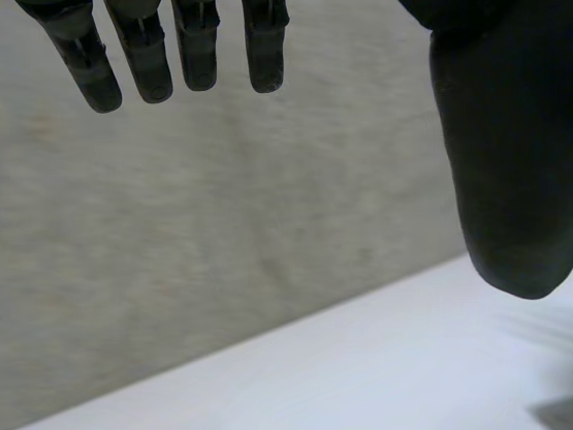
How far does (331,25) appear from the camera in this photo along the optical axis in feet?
2.377

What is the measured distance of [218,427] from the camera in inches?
18.25

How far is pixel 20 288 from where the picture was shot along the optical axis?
1.847ft

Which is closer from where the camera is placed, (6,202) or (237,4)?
(6,202)

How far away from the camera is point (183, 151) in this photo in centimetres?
63.9

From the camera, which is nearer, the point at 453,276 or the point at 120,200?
the point at 120,200

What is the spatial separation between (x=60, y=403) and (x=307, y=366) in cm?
37.1

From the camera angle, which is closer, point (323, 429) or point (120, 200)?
point (323, 429)

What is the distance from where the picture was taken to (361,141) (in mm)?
756

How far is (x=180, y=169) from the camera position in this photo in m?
0.638

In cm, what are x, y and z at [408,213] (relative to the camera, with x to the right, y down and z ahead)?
(23.8, -0.3, 79.9)

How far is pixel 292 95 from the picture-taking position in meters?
0.703

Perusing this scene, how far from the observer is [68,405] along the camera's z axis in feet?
1.931

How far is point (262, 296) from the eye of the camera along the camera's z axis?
69.6cm

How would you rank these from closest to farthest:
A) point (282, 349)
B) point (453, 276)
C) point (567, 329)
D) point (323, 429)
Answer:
point (323, 429), point (567, 329), point (282, 349), point (453, 276)

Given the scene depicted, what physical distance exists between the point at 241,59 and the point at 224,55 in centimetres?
2.8

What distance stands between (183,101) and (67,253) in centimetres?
28.9

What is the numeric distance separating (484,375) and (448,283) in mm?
290

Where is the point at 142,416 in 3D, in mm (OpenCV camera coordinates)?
(-189, 264, 525)

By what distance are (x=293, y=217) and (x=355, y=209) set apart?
12.4 cm

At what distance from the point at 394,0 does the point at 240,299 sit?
0.623 metres

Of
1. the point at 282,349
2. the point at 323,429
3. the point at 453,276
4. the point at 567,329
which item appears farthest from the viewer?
the point at 453,276

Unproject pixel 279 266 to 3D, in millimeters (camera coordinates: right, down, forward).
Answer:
(-13, 89, 705)
